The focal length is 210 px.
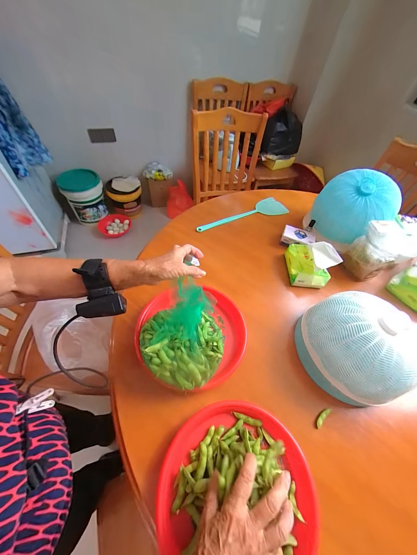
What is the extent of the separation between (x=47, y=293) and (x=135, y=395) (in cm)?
27.8

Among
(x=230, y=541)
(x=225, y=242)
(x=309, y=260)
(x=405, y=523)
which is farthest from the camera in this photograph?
(x=225, y=242)

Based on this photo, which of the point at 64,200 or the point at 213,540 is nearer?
the point at 213,540

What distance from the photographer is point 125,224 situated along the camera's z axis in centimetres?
170.2

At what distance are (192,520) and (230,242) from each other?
651 mm

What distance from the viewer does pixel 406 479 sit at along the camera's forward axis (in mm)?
382

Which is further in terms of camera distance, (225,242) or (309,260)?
(225,242)

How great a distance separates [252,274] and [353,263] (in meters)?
0.313

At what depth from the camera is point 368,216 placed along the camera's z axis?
643 mm

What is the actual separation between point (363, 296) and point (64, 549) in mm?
841

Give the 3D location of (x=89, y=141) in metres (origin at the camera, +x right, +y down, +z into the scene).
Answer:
(-0.894, -1.027, 1.610)

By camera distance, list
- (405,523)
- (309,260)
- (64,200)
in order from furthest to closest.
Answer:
(64,200) > (309,260) > (405,523)

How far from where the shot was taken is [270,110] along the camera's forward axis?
5.297ft

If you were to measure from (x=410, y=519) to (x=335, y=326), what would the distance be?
1.099 ft

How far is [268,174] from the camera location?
68.28 inches

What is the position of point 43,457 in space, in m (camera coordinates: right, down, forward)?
(-0.243, 0.266, 0.307)

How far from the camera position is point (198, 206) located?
0.826 metres

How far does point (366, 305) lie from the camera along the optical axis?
0.448 metres

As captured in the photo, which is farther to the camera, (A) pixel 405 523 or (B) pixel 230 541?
(A) pixel 405 523

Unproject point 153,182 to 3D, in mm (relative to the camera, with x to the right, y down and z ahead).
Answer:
(-470, -822, 1826)

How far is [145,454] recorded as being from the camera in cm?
39.4

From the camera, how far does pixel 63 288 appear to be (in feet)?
1.053

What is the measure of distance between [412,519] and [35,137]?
185.6cm
